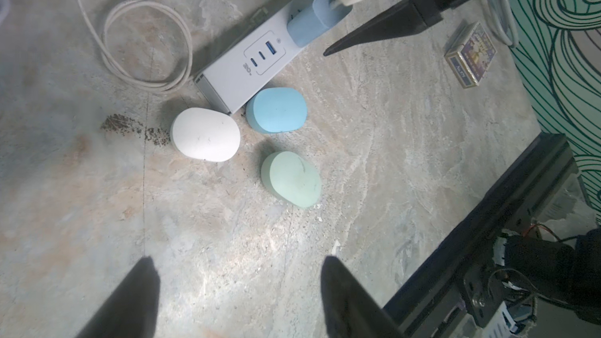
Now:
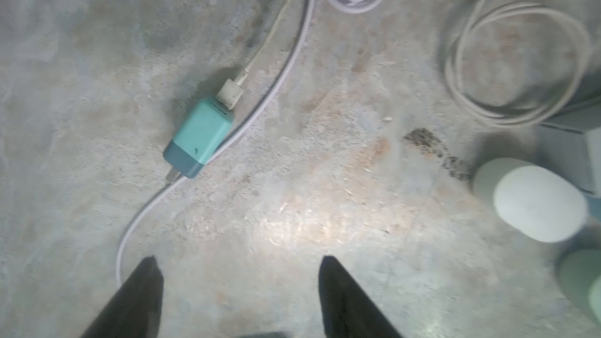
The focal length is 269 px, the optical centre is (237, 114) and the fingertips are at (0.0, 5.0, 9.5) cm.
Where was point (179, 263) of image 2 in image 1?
out of view
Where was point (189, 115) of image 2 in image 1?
out of view
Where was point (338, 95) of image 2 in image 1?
[17, 112]
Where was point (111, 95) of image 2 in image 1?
out of view
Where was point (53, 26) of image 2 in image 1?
out of view
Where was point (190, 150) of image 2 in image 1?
out of view
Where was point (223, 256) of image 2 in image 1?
out of view
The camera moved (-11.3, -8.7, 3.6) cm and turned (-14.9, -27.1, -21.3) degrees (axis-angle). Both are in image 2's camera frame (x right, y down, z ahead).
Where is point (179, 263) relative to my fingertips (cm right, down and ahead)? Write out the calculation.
In image 1: out of view, so can't triangulate
Depth ~ 23.9 cm
Right of the camera ~ -5.1 cm
Down from the camera ~ 12.4 cm
From the fingertips = (right, down, depth) - fingertips = (-5.1, 12.4, 23.9) - (0.0, 5.0, 9.5) = (-5.1, 7.4, 14.4) cm
Between the fingers? no
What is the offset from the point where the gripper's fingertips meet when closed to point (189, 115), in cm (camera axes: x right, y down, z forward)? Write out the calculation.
In image 1: out of view, so can't triangulate
Depth ~ 17.5 cm
Right of the camera = (x - centre x) * depth / focal length = (189 - 237) * 17.5 / 269 = -3.1 cm
Down from the camera = (y - centre y) * depth / focal length = (115 - 114) * 17.5 / 269 = 0.1 cm
From the fingertips = (right, down, depth) - fingertips = (-3.1, 0.1, 17.5) - (0.0, 5.0, 9.5) = (-3.1, -4.9, 8.0) cm
Between the fingers? no
